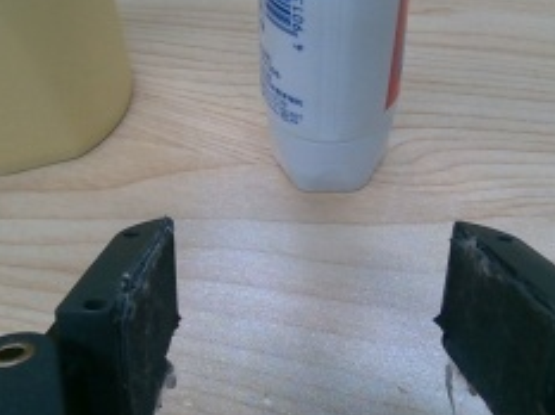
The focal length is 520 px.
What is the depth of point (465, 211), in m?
0.155
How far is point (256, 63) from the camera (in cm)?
19.8
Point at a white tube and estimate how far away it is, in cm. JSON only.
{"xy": [334, 63], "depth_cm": 12.0}
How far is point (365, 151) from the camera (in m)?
0.146
